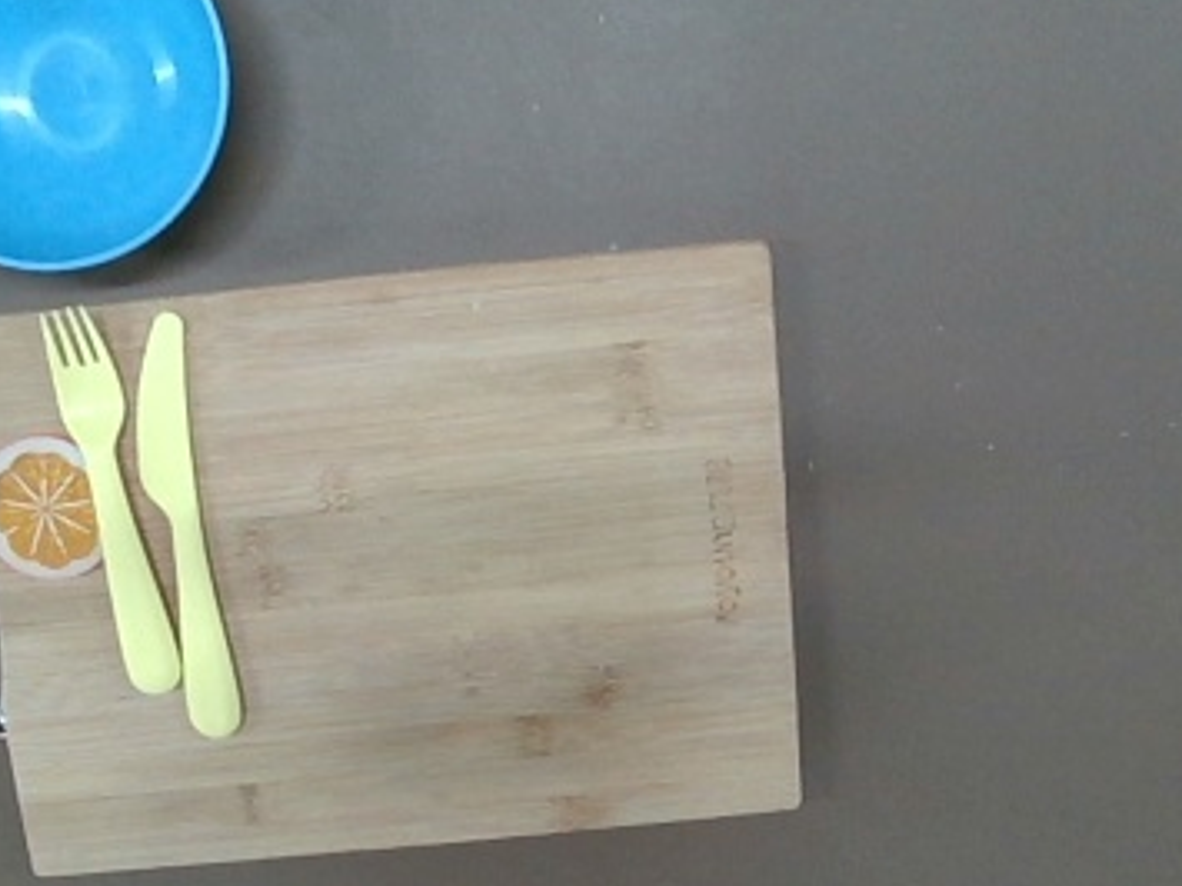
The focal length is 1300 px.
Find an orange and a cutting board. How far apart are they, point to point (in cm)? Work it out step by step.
Orange: at (34, 487), depth ≈ 51.1 cm
Cutting board: at (494, 481), depth ≈ 51.7 cm
Gap across the image ≈ 18.2 cm
Depth gap = 51.7 − 51.1 = 0.6 cm
Distance = √(gap across the image² + depth gap²) = √(18.2² + 0.6²) = 18.2 cm
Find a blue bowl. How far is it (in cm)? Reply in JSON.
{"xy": [34, 71], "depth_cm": 48.4}
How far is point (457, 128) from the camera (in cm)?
50.3
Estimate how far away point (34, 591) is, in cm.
52.3
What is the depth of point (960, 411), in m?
0.527
